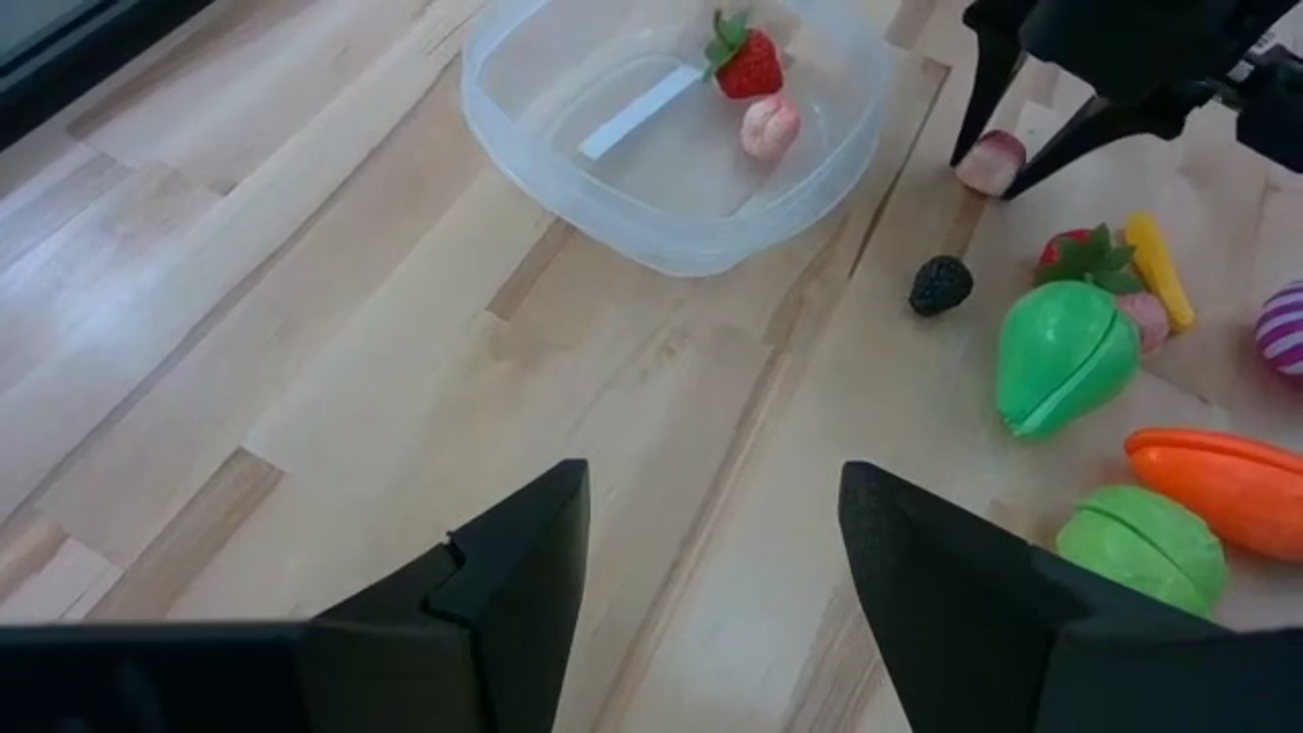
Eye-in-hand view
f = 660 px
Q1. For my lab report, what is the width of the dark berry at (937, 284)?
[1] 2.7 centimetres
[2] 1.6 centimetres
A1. 1

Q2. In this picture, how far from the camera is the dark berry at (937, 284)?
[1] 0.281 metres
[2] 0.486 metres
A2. 1

